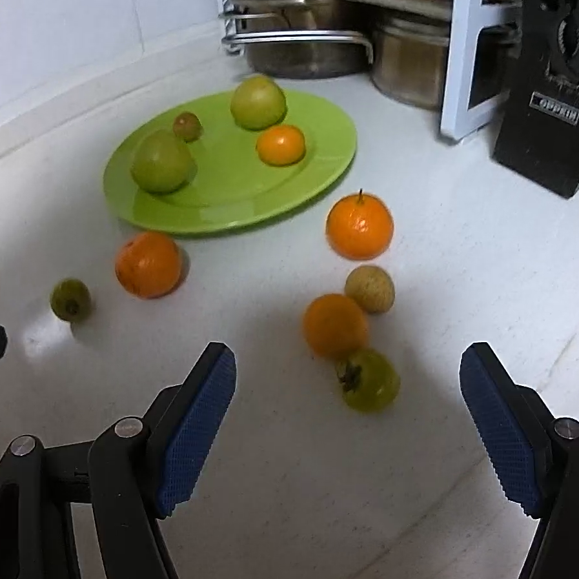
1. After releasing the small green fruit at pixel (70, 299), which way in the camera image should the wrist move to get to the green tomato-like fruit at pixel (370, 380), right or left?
right
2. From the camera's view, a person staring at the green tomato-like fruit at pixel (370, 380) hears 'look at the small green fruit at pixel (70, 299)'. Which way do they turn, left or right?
left
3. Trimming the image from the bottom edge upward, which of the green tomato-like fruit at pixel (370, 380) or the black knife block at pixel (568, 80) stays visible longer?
the black knife block
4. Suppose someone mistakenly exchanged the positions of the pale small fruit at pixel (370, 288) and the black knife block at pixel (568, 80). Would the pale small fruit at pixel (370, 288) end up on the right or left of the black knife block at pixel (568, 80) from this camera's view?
right
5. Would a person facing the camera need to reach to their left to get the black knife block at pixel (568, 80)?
yes
